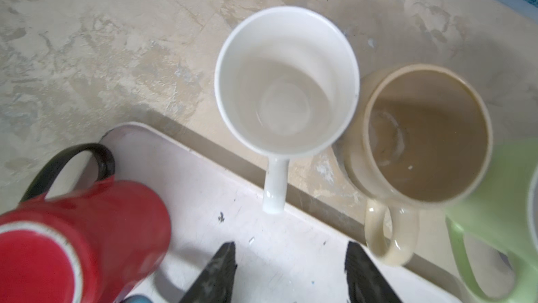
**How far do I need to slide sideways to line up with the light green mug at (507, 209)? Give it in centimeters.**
Approximately 13 centimeters to the right.

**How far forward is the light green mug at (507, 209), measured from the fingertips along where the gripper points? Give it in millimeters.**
Close to 44 millimeters.

